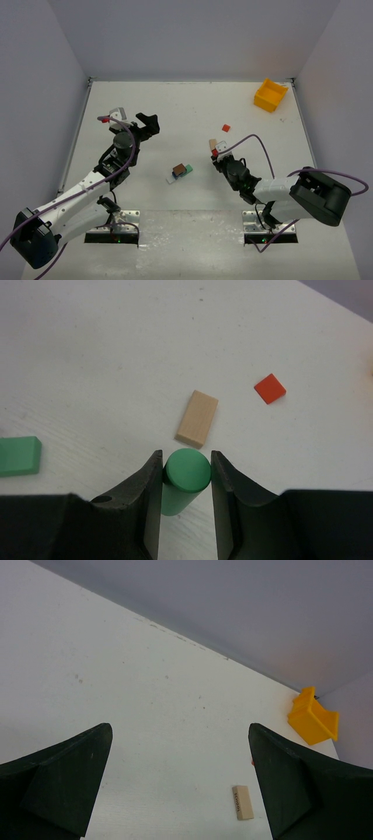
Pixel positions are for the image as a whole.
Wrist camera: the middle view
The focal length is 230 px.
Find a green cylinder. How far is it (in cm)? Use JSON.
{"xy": [185, 475], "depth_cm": 12.7}
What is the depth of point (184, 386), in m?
0.27
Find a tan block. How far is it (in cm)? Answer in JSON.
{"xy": [197, 418], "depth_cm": 23.9}
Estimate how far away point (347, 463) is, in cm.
27.9
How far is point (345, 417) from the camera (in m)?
0.31
